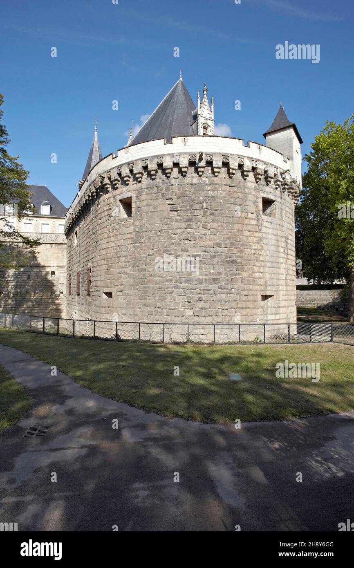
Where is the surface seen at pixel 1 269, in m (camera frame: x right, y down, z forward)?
(-15.96, -1.32, 26.23)

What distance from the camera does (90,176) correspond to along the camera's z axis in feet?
56.5

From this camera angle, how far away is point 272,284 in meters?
14.4

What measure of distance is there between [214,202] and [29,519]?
12.4m

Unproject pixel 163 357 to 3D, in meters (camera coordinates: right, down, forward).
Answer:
(-0.45, 2.43, 9.58)

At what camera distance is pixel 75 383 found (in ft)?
22.9

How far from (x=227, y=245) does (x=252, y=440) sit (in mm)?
9775

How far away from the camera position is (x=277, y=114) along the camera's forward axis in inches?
730

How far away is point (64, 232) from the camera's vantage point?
29.1 meters

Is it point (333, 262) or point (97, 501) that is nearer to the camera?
point (97, 501)

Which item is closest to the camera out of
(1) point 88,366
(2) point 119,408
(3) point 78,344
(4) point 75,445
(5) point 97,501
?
(5) point 97,501

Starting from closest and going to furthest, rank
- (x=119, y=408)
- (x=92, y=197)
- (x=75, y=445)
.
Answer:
1. (x=75, y=445)
2. (x=119, y=408)
3. (x=92, y=197)

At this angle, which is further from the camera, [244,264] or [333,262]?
[333,262]

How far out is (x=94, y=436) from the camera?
14.9ft

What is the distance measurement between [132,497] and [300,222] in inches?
1191

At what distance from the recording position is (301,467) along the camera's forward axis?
382cm

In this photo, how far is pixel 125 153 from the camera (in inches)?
561

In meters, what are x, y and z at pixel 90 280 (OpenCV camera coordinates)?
(-5.29, -0.21, 17.61)

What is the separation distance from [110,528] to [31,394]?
14.0 ft

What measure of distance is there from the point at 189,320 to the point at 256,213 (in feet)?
20.1

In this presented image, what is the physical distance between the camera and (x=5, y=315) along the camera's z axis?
20453 millimetres

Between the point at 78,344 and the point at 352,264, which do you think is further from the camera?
the point at 352,264
